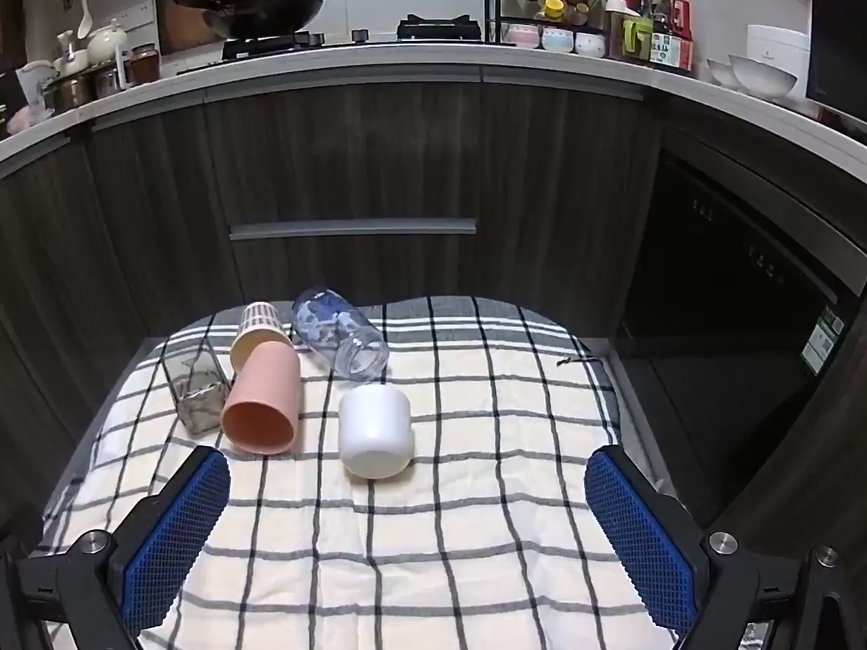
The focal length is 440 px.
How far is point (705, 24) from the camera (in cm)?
62.4
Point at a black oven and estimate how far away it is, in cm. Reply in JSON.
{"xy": [746, 288], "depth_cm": 53.8}
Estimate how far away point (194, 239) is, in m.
0.999
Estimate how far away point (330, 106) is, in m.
0.805
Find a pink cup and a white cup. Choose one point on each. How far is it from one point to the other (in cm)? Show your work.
Pink cup: at (264, 402), depth ≈ 36.6 cm
White cup: at (373, 437), depth ≈ 35.4 cm
Offset across the image ≈ 10.1 cm
Depth offset = 36.6 - 35.4 = 1.2 cm
Distance = sqrt(offset across the image^2 + depth offset^2) = sqrt(10.1^2 + 1.2^2) = 10.2 cm
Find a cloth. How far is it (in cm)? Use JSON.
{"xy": [456, 606], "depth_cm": 27.9}
